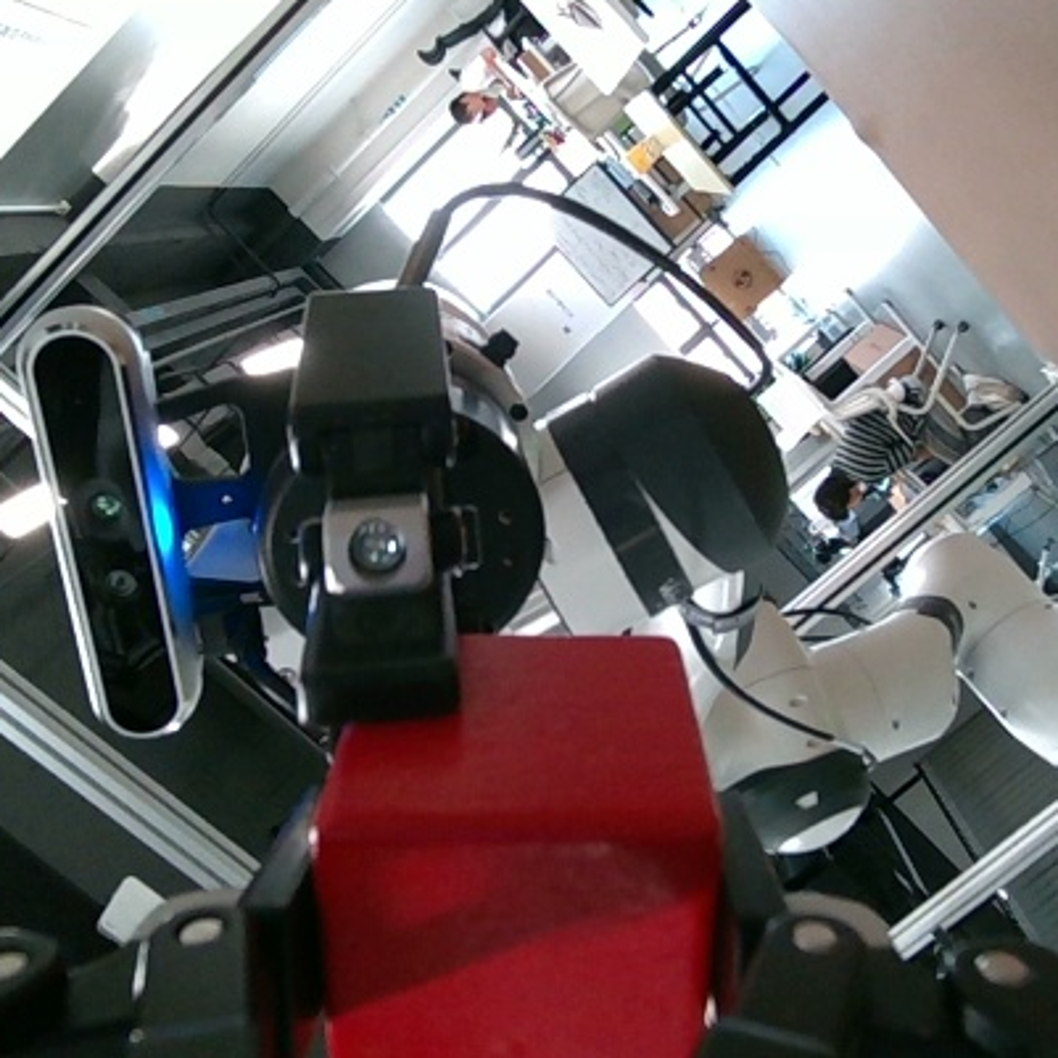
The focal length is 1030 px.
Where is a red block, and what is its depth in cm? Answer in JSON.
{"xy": [518, 850], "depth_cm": 11.3}
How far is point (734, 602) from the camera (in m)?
0.496
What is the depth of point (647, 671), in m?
0.145
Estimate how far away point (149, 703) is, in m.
0.289
